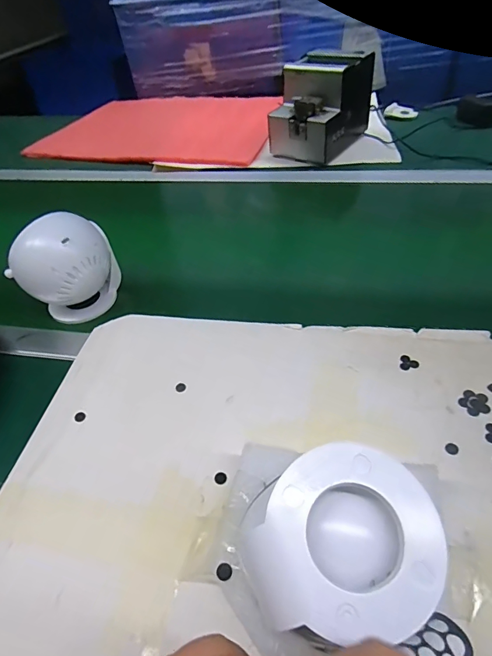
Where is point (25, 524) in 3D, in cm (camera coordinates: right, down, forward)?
(-18.0, 16.0, 32.9)

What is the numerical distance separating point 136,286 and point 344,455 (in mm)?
1329

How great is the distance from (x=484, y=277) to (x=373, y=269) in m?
0.301

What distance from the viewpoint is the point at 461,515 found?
1.014ft

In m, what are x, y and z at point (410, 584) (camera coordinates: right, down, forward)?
(0.076, 0.118, 0.186)

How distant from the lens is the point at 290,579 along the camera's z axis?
7.40 inches

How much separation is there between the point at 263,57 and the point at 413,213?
1.885ft

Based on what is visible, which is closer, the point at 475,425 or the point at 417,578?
the point at 417,578

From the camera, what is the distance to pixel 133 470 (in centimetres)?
35.9

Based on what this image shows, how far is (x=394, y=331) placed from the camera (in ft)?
1.450

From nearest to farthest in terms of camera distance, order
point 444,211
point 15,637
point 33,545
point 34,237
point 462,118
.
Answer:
point 15,637, point 33,545, point 34,237, point 462,118, point 444,211

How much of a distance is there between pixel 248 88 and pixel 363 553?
117.5 cm

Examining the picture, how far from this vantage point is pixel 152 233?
1.366 m

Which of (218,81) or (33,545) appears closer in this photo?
(33,545)

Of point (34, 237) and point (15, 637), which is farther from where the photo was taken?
point (34, 237)

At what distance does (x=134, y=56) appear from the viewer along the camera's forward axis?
107.1 centimetres

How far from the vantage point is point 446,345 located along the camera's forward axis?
42.1 centimetres

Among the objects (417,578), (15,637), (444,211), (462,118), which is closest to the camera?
(417,578)

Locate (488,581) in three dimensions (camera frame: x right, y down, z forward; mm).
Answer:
(166, 174, 277)

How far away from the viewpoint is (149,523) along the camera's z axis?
1.071ft

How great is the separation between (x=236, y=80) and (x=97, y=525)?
3.694 ft

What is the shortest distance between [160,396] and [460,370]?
0.994 ft

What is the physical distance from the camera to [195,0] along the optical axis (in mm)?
975
